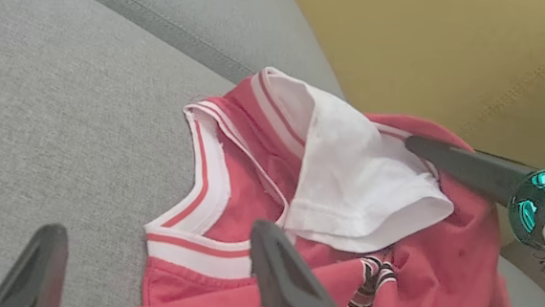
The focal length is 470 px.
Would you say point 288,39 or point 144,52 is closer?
point 144,52

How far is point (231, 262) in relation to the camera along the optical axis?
0.224 m

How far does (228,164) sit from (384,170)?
0.103 meters

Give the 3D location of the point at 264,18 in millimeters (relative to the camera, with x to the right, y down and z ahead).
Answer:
(-15, -201, 738)

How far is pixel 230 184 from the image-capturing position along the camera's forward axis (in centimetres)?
27.9

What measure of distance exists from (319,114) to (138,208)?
122 mm

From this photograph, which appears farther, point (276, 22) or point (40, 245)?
point (276, 22)

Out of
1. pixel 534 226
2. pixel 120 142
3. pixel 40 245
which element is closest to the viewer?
pixel 40 245

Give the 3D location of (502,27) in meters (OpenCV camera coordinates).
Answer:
(0.308, -0.171, 0.747)

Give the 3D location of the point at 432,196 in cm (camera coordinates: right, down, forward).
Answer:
(9.6, 2.8, 31.7)

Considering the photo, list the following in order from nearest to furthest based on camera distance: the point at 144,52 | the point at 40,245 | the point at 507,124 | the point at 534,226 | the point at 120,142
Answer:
1. the point at 40,245
2. the point at 120,142
3. the point at 534,226
4. the point at 144,52
5. the point at 507,124

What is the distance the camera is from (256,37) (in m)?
0.681

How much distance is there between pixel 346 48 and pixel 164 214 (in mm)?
816

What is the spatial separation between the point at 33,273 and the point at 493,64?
0.739 meters

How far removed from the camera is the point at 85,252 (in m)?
0.184

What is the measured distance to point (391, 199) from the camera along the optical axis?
31.7cm

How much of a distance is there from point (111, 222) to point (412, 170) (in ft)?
0.700

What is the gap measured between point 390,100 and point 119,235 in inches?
27.00

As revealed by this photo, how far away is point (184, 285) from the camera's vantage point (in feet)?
0.654

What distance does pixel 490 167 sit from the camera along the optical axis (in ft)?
1.027

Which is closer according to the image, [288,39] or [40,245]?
[40,245]

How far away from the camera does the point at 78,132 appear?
0.760 feet

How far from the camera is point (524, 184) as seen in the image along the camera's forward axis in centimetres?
30.0
